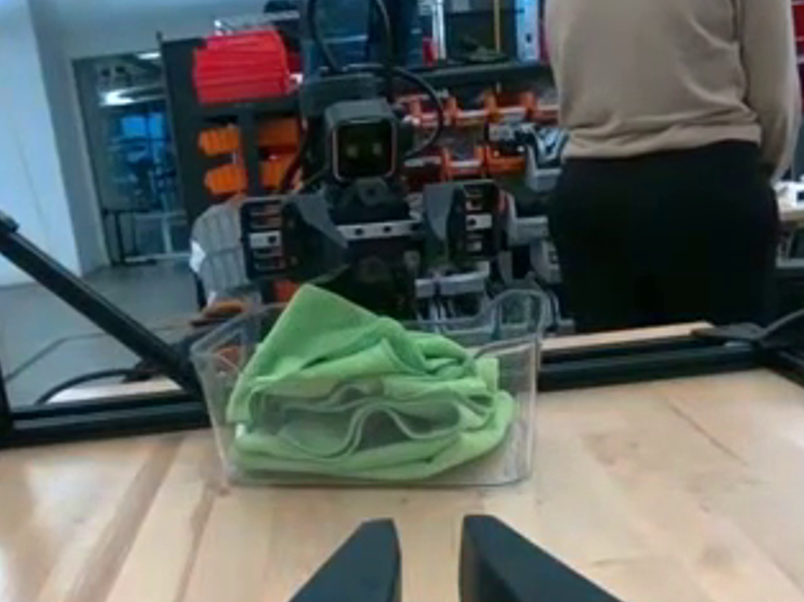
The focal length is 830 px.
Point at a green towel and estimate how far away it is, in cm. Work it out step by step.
Location: (367, 403)
Edges: (246, 363), (479, 457)
Size in the image = √((479 − 246)² + (457 − 363)²) = 251 px
Actual size ≈ 17.7 cm
Depth = focal length × actual size ÷ size in the image = 830 × 17.7 ÷ 251 = 58.5 cm
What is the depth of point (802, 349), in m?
0.74
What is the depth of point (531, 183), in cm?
230.7
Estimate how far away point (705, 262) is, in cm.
149.4
